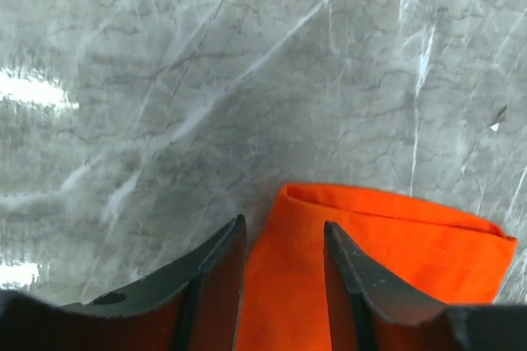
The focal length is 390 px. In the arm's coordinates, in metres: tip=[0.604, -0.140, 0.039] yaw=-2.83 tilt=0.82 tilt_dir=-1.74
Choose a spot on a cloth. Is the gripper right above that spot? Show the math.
Cloth: pixel (454, 254)
Spot straight below the gripper: (269, 218)
Error right in the image: about 0.102 m
Error up in the image: about -0.029 m
Image right, in the arm's axes = (cos(yaw), sin(yaw)) = (cos(-2.83), sin(-2.83)) = (-0.952, -0.307)
Image up, in the arm's axes = (-sin(yaw), cos(yaw)) = (0.307, -0.952)
Move = error right * image right + error up * image up = 0.102 * (-0.952, -0.307) + (-0.029) * (0.307, -0.952) = (-0.106, -0.004) m
New position = tip + move = (0.604, -0.140) + (-0.106, -0.004) = (0.498, -0.144) m
Length of the move = sqrt((-0.106)^2 + (-0.004)^2) = 0.106 m
Lined up (within 0.02 m)? 0.106 >= 0.02, so no
